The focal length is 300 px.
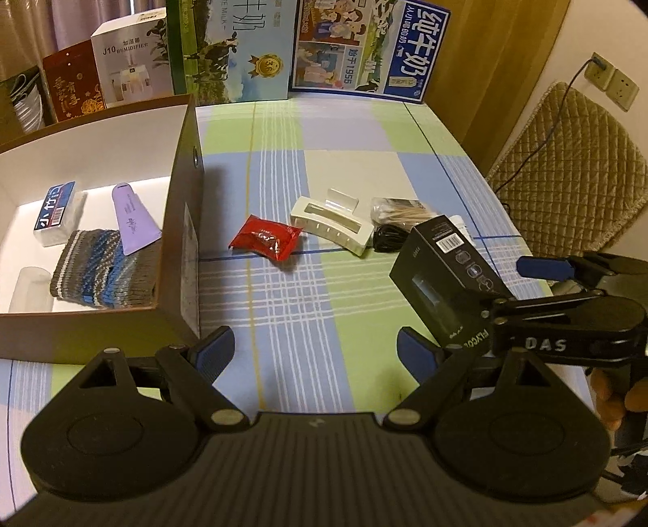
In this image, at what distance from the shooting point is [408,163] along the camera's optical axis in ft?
1.42

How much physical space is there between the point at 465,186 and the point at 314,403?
0.38 m

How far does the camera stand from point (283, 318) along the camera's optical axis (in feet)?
0.91

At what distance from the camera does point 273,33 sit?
1.257ft

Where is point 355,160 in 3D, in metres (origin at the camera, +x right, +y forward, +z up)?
(0.057, 0.420, 0.140)

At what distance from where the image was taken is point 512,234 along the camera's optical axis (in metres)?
0.38

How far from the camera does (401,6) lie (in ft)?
1.25

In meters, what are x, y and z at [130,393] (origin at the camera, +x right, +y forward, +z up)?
(-0.047, 0.060, -0.034)

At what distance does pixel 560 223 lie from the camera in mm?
612

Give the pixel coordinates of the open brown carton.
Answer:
[186, 227]

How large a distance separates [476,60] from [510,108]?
0.819ft

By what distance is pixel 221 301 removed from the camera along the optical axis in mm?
278

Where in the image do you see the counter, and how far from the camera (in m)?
(324, 170), 0.399 m

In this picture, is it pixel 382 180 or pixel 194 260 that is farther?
pixel 382 180

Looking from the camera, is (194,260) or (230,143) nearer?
(194,260)

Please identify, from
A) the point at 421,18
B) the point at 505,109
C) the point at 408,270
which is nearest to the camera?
the point at 408,270

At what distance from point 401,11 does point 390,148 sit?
0.895 feet

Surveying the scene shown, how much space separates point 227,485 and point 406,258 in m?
0.26

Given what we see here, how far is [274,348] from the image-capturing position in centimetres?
25.9
